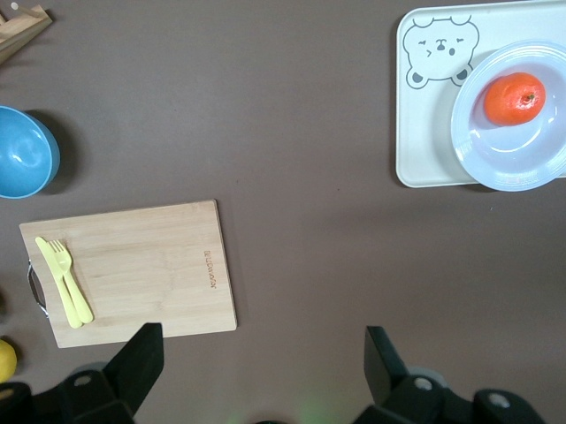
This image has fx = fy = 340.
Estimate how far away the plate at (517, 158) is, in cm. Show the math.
Real size ≈ 22.2 cm
Opposite edges: (508, 45), (508, 190)
Apparent size = 190 − 45 = 145 px
Distance = focal length × real size / apparent size = 340 × 22.2 / 145 = 52.1 cm
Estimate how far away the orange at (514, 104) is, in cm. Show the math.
Real size ≈ 7.4 cm
Opposite edges: (514, 73), (514, 124)
Apparent size = 124 − 73 = 51 px
Distance = focal length × real size / apparent size = 340 × 7.4 / 51 = 49.3 cm
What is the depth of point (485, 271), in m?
0.60
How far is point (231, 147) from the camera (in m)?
0.55
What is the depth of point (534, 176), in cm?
56.2
